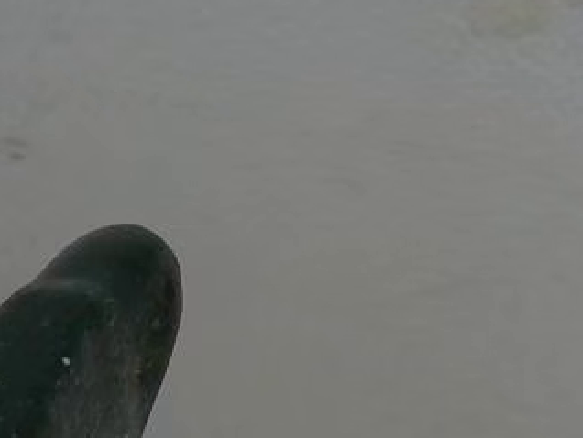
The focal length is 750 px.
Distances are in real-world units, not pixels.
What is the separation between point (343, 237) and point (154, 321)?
1.008 ft

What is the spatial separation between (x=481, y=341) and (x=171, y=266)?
0.351 m

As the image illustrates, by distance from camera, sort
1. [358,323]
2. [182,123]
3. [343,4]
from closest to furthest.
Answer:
[343,4], [182,123], [358,323]

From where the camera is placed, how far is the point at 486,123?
0.354m

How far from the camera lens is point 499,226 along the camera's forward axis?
0.383 meters

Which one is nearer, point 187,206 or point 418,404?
point 187,206

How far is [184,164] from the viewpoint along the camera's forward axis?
387 millimetres

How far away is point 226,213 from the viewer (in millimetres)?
399

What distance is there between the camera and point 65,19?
0.353m

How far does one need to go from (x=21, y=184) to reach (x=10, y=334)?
352 millimetres

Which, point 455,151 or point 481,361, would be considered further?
point 481,361

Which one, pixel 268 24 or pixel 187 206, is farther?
pixel 187 206

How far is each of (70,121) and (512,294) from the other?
250mm

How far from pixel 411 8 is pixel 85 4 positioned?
0.149m

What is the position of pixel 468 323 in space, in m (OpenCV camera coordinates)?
(0.101, 0.060, 0.419)

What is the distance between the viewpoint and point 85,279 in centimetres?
8.3

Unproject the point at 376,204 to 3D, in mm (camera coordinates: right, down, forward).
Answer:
(45, -8, 385)

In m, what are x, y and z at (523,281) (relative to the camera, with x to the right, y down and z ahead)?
(0.127, 0.034, 0.400)

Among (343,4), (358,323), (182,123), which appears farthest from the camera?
(358,323)

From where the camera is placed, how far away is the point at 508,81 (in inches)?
13.45

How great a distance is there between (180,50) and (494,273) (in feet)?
0.657

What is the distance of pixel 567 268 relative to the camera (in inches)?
15.44

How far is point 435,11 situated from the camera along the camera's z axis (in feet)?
1.078
